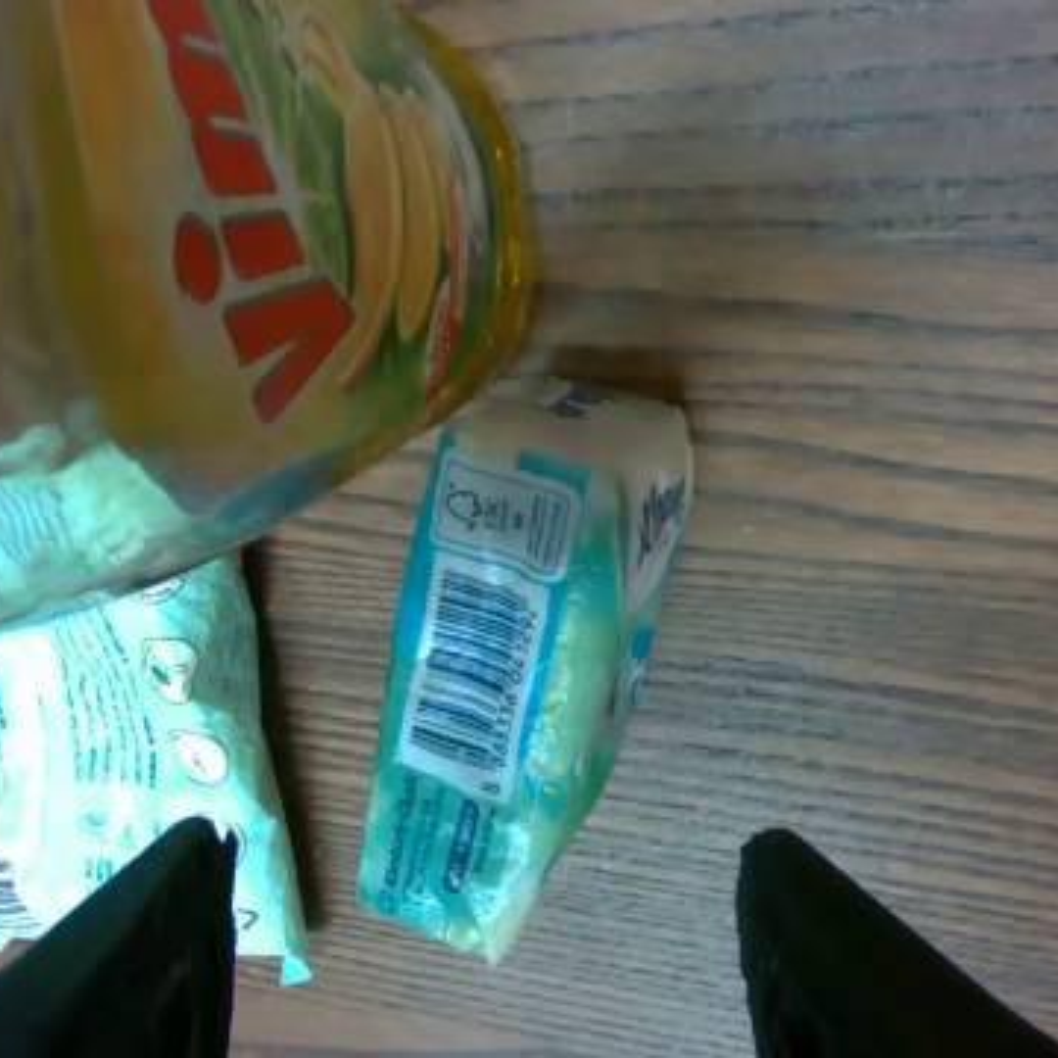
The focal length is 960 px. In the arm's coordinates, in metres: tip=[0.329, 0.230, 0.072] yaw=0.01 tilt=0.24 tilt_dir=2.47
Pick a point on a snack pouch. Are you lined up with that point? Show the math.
Snack pouch: at (80, 718)
Where the gripper would land: (553, 736)
Error right in the picture ≈ -0.092 m
Error up in the picture ≈ -0.023 m
Picture right, in the arm's axes = (cos(yaw), sin(yaw)) = (cos(0.01), sin(0.01)) = (1.000, 0.010)
Picture up, in the arm's axes = (-sin(yaw), cos(yaw)) = (-0.010, 1.000)
Move = error right × picture right + error up × picture up = -0.092 × (1.000, 0.010) + (-0.023) × (-0.010, 1.000) = (-0.092, -0.024) m
Goal = tip + move = (0.329, 0.230) + (-0.092, -0.024) = (0.237, 0.206) m
Length of the move = √((-0.092)² + (-0.024)²) = 0.095 m
Lined up (within 0.02 m)? 0.095 ≥ 0.02, so no
